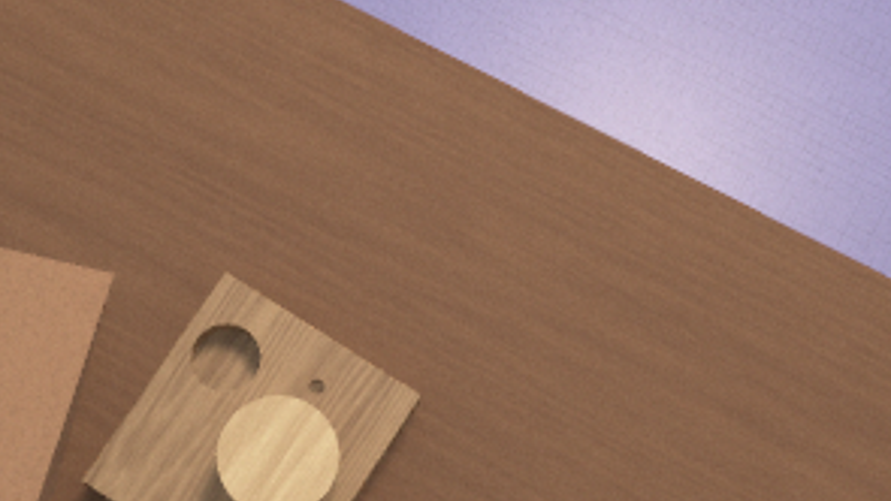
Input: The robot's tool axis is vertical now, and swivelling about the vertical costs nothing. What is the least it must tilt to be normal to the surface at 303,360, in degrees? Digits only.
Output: 0
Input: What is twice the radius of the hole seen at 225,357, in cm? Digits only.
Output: 2.8
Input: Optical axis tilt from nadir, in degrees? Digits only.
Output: 16
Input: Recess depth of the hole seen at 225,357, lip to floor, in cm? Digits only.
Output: 1.0
